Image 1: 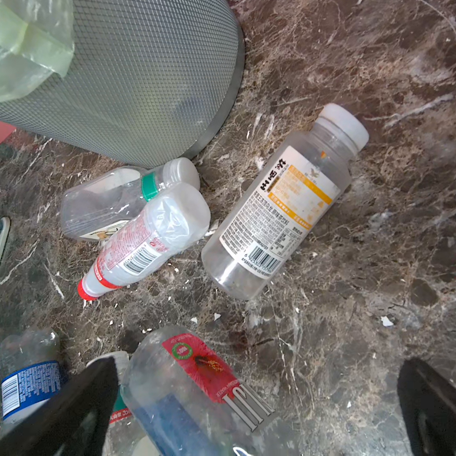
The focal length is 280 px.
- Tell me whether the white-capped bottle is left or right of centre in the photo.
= right
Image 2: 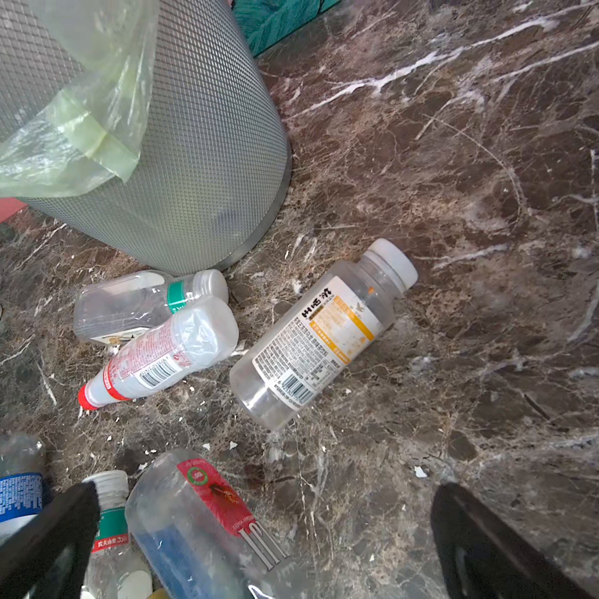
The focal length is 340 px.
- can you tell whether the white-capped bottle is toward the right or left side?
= left
